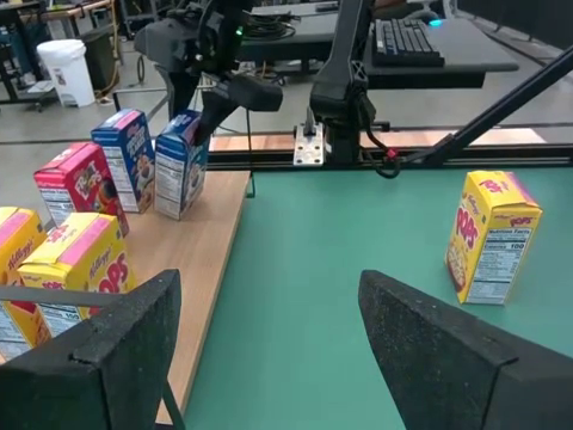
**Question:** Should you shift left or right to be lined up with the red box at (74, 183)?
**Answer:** Left.

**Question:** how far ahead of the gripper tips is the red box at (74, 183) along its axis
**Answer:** Approximately 290 mm.

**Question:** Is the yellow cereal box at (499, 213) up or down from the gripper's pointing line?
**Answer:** Go down.

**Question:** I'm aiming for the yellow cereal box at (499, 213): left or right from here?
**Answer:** The answer is right.

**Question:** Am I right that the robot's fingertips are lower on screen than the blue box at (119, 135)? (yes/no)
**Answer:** Yes.

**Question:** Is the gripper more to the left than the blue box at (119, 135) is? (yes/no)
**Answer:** No

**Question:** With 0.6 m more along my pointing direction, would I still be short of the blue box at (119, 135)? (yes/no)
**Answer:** No

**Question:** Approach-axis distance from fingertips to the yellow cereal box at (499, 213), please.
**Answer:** Approximately 229 mm.

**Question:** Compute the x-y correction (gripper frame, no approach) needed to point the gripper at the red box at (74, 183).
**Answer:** You'd move 178 mm to the left and 47 mm down.

